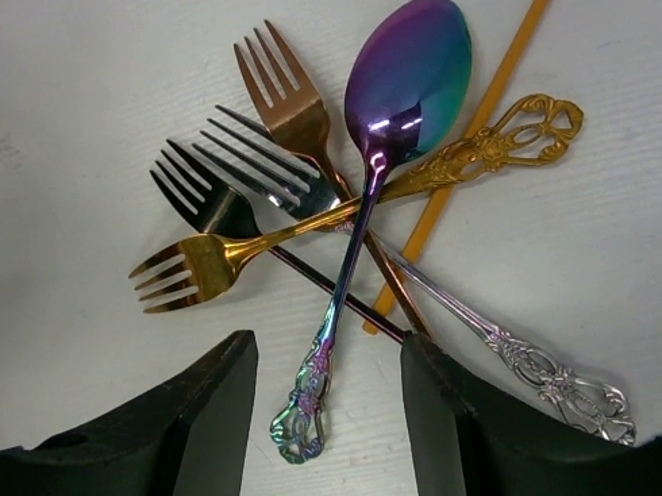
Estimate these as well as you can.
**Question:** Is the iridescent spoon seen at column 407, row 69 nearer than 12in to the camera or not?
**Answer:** Yes

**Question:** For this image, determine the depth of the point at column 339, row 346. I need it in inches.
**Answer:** 8.9in

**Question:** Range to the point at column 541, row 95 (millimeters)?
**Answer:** 195mm

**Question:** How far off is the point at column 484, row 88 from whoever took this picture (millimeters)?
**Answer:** 203mm

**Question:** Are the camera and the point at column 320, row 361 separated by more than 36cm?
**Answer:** No

